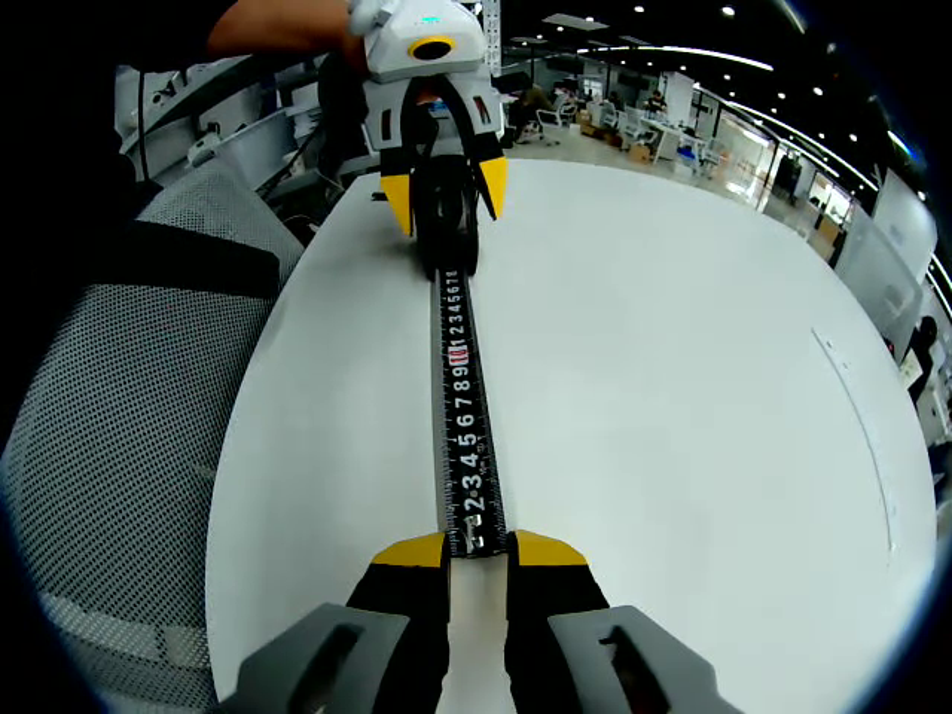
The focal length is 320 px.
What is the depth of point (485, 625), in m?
0.10
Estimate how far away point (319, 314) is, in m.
0.22
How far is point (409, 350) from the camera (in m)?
0.19
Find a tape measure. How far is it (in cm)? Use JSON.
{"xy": [473, 513], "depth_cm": 12.0}
